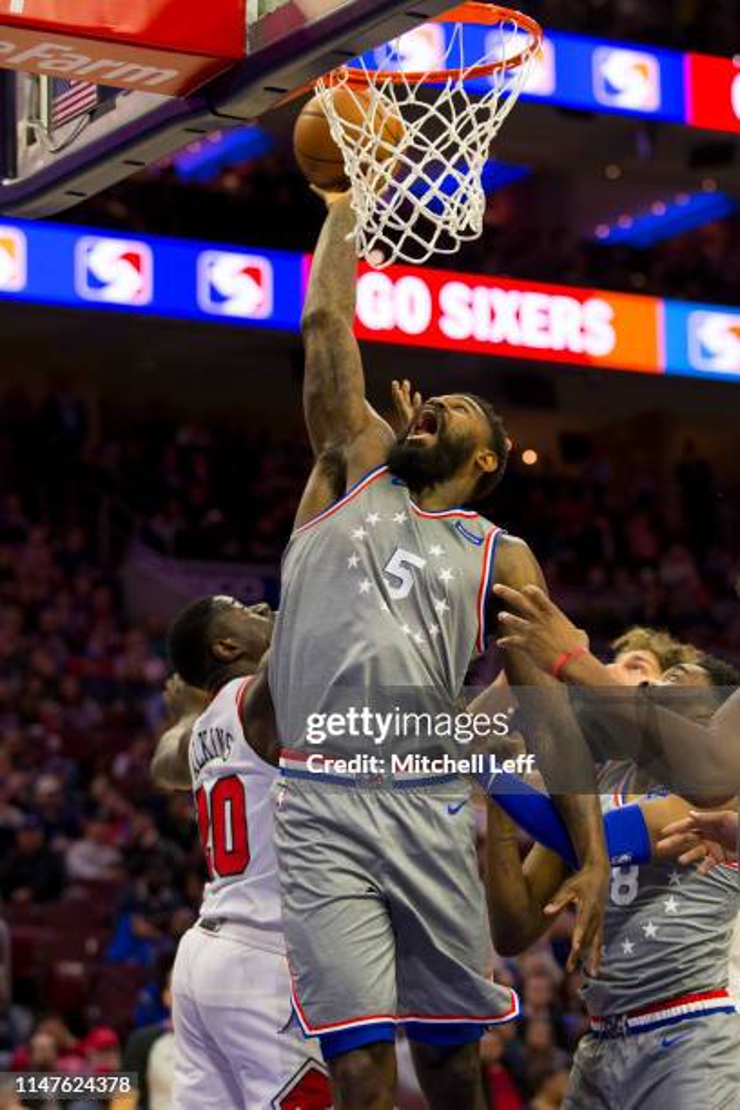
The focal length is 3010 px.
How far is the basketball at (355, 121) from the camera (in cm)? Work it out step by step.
Endpoints: (301, 172), (391, 107)
Actual size ≈ 26.5 cm
Apparent size = sqrt((391 - 301)^2 + (172 - 107)^2) = 111 px
Depth = focal length * actual size / apparent size = 3010 * 26.5 / 111 = 718.6 cm
